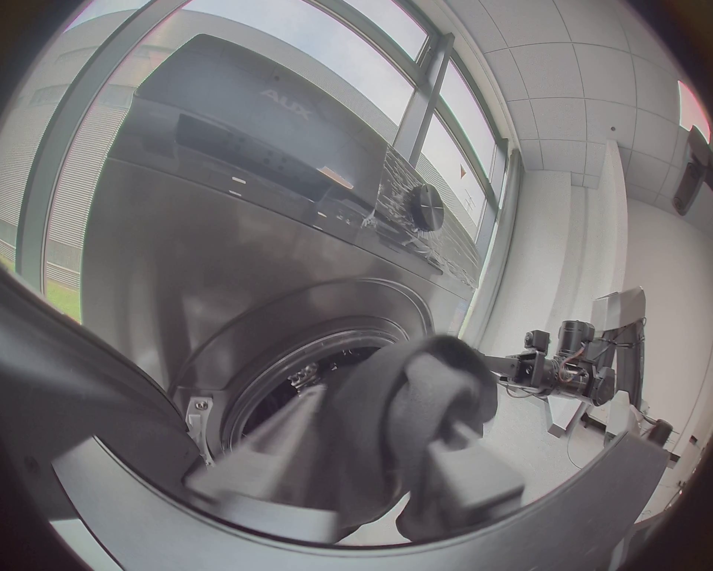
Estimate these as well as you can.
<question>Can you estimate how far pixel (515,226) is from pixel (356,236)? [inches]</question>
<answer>Approximately 109.3 inches.</answer>
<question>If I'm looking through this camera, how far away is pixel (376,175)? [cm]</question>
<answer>Approximately 16.6 centimetres.</answer>
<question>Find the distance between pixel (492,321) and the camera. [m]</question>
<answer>Approximately 2.008 metres.</answer>
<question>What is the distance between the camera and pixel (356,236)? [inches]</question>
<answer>Approximately 6.8 inches.</answer>
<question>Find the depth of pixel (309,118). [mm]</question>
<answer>Approximately 118 millimetres.</answer>
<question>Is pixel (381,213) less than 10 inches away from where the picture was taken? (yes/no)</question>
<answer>Yes.</answer>
